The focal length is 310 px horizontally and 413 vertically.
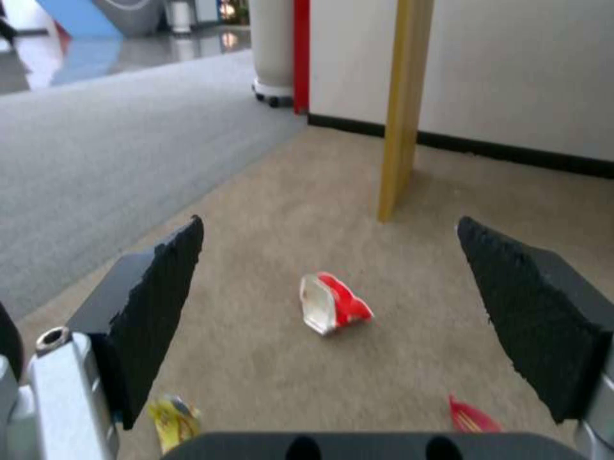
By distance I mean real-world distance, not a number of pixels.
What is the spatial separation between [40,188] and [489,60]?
1707 millimetres

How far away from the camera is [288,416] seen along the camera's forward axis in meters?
0.472

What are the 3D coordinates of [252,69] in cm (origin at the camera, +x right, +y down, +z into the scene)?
(-53.4, -117.1, 298.4)

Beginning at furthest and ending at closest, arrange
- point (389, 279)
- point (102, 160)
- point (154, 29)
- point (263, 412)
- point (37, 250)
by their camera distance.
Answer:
point (154, 29) → point (102, 160) → point (37, 250) → point (389, 279) → point (263, 412)

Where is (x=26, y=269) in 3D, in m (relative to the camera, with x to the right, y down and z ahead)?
(-0.696, 0.077, 0.751)

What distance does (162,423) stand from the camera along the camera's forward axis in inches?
17.31

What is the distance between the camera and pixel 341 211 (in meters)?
0.945

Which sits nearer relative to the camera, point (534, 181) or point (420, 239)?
point (420, 239)

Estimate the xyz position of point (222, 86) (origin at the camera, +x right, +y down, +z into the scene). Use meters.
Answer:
(-0.677, -0.848, 2.422)

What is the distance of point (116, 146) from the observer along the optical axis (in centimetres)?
138.8

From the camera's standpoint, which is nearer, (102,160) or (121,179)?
(121,179)

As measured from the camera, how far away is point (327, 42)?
1453mm

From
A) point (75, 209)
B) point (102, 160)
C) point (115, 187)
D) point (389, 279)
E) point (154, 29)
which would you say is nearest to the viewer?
point (389, 279)

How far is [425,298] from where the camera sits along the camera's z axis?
2.166 ft

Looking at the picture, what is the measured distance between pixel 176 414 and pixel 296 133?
4.033 ft

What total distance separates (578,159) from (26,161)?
2.180 meters

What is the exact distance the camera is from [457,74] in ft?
4.101

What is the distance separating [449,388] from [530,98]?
1064mm

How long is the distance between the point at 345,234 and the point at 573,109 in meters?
0.963

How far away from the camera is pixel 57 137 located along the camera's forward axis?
4.872 feet

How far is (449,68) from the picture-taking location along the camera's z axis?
1.259 metres

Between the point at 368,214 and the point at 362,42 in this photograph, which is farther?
the point at 362,42

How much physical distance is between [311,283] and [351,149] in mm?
834
